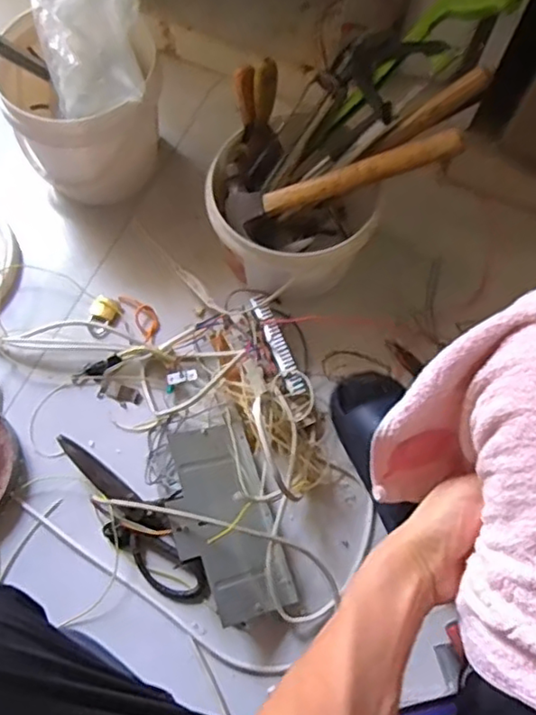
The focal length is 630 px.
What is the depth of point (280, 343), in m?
0.861
